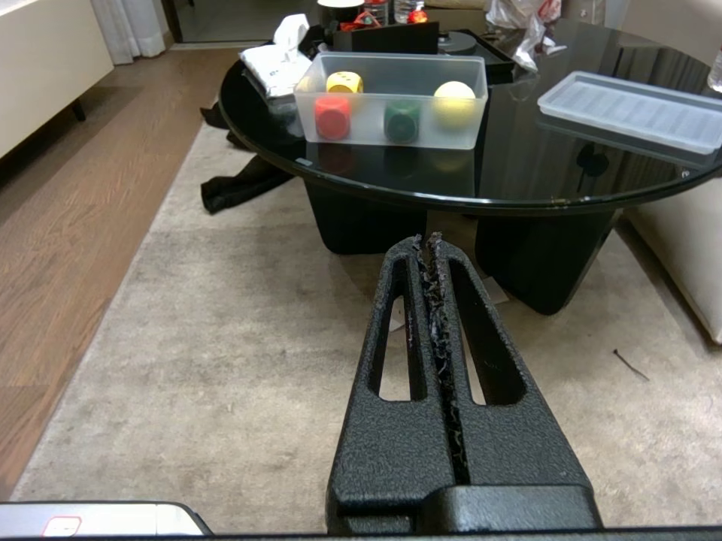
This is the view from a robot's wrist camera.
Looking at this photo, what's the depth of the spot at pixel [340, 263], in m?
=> Looks like 1.136 metres.
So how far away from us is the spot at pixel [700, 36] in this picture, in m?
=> Close to 1.310 metres.
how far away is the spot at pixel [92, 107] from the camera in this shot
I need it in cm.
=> Somewhere near 189.5 centimetres.
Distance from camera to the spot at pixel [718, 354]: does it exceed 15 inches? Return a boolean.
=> true
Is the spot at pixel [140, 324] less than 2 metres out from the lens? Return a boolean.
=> true
